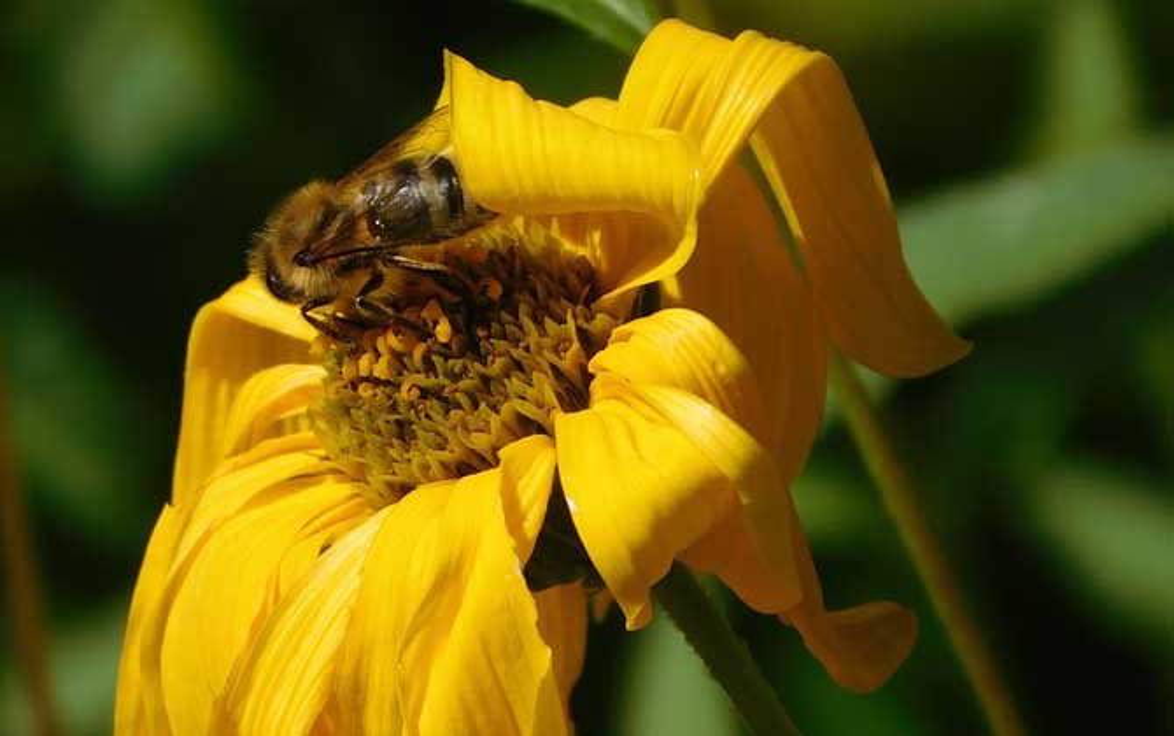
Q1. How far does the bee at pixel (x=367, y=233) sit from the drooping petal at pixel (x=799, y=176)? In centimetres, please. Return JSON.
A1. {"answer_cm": 3}

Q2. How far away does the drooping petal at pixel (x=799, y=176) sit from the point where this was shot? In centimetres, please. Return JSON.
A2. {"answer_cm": 18}

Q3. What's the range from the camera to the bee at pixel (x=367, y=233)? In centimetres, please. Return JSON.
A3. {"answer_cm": 19}

